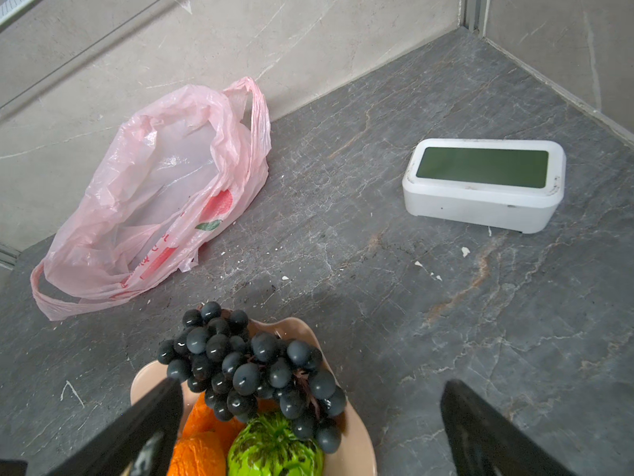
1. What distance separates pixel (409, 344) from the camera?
25.5 centimeters
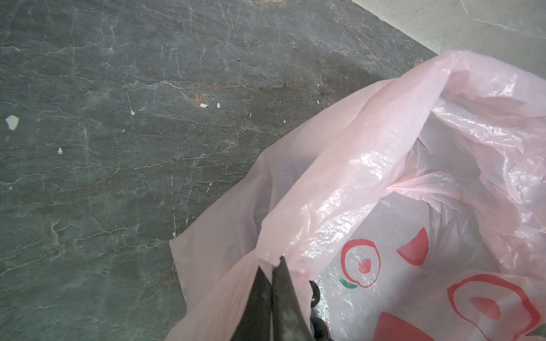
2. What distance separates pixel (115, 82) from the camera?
16.5 centimeters
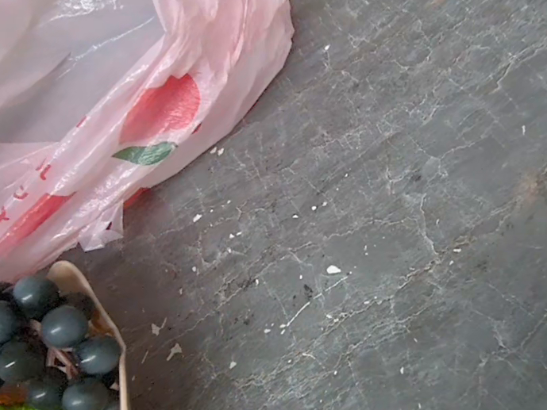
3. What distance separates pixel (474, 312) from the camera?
25.3 centimeters
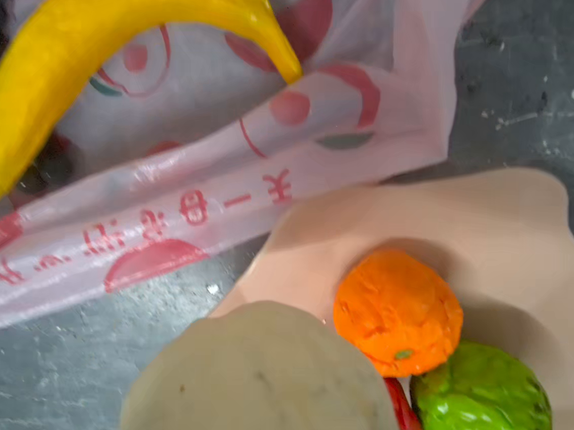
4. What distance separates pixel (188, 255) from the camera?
15.5 centimeters
